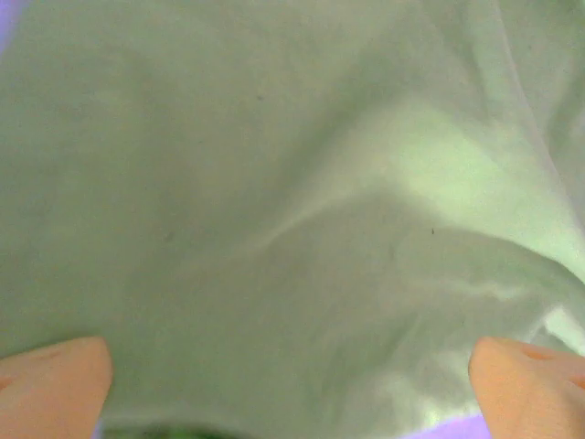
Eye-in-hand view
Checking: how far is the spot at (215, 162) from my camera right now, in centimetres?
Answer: 11.9 centimetres.
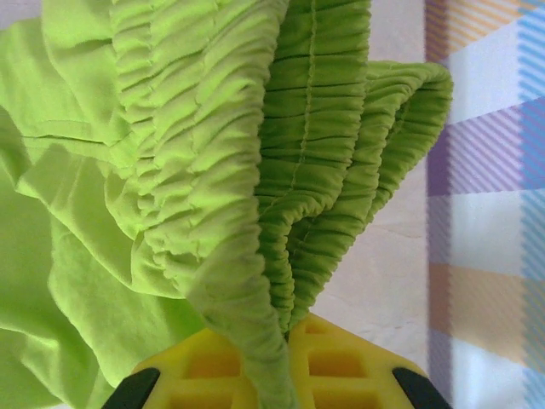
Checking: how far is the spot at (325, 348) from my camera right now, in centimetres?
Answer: 7.1 centimetres.
